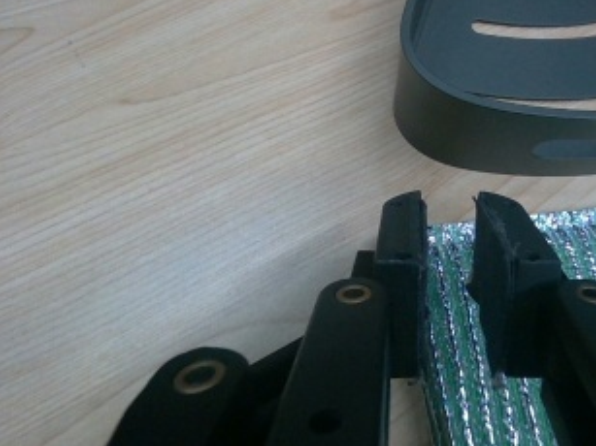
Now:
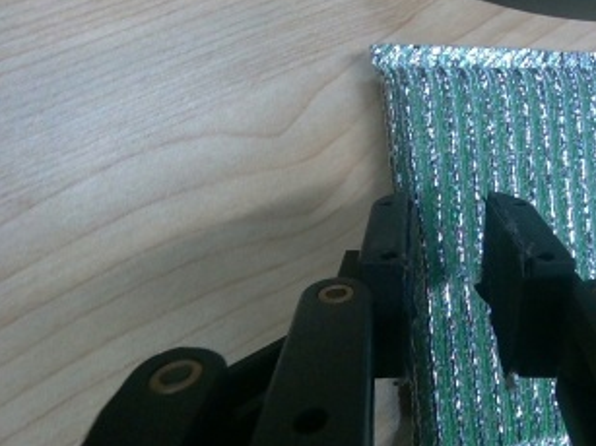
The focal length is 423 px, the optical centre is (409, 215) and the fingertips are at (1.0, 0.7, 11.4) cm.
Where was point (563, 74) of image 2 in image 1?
[574, 233]
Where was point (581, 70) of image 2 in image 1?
[592, 226]
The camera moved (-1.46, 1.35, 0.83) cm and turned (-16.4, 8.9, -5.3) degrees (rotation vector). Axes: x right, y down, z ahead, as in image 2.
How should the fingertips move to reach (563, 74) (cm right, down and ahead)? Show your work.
In image 1: (574, 233)
Lens distortion: small
Corrected for the turn = (574, 233) rotated by (16.4, -8.9, 5.3) degrees = (508, 124)
Shift in x = 508 - 563 = -55 px
Pixels from centre = 508 - 409 = 99 px
Depth = (focal length * move right - pixels from centre * move ahead) / shift = (423 * (-1.46) - 99 * 0.83) / (-55) = (-617.58 - 82.17) / (-55) = -699.75 / (-55) = 12.7 cm
Right of the camera = (x - centre x) * depth / focal length = (563 - 409) * 12.7 / 423 = 4.6 cm
Down from the camera = (y - centre y) * depth / focal length = (74 - 215) * 12.7 / 423 = -4.2 cm
Offset = (right, down, depth) - fingertips = (4.6, -4.2, 12.7) - (1.0, 0.7, 11.4) = (3.6, -4.9, 1.3) cm
Would closing now pinch that exact spot? no
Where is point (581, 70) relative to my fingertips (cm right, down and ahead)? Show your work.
In image 1: (592, 226)
Lens distortion: small
Corrected for the turn = (592, 226) rotated by (16.4, -8.9, 5.3) degrees = (526, 119)
Shift in x = 526 - 581 = -55 px
Pixels from centre = 526 - 409 = 117 px
Depth = (focal length * move right - pixels from centre * move ahead) / shift = (423 * (-1.46) - 117 * 0.83) / (-55) = (-617.58 - 97.11) / (-55) = -714.69 / (-55) = 13.0 cm
Right of the camera = (x - centre x) * depth / focal length = (581 - 409) * 13.0 / 423 = 5.3 cm
Down from the camera = (y - centre y) * depth / focal length = (70 - 215) * 13.0 / 423 = -4.5 cm
Offset = (right, down, depth) - fingertips = (5.3, -4.5, 13.0) - (1.0, 0.7, 11.4) = (4.3, -5.2, 1.6) cm
Would closing now pinch that exact spot? no
